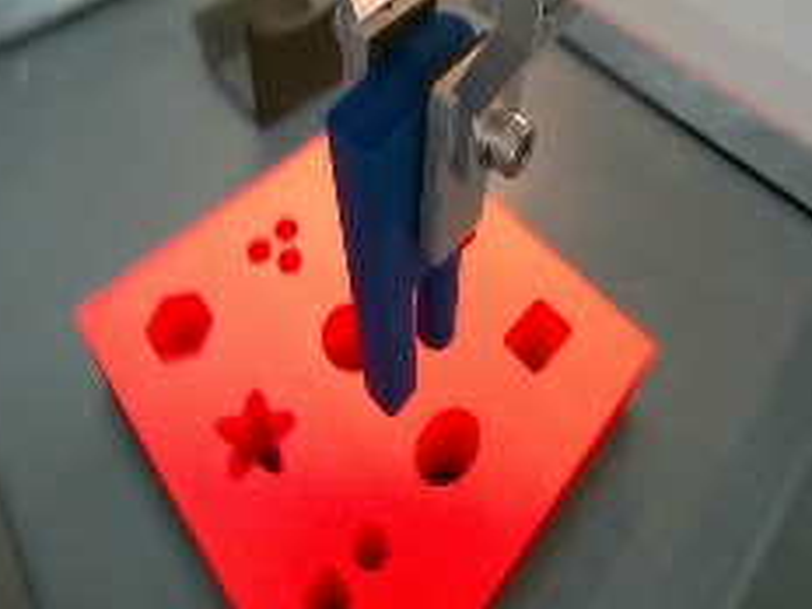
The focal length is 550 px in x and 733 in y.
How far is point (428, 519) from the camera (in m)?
0.250
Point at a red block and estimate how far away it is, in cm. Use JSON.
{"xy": [194, 383], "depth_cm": 28.1}
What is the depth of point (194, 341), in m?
0.326
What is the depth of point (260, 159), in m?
0.441
